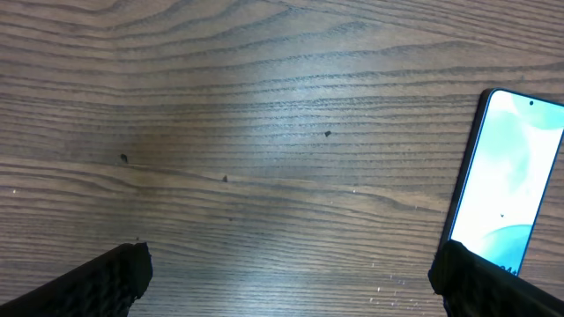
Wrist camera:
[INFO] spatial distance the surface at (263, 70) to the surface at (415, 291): 21.9 centimeters
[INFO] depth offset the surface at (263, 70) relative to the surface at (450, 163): -3.1 centimeters
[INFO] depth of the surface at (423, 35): 21.0 centimeters
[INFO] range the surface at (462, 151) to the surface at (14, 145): 31.8 centimeters
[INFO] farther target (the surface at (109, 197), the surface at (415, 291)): the surface at (415, 291)
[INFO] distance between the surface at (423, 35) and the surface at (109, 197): 25.1 centimeters
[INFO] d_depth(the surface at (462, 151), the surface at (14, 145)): 4.7 centimeters
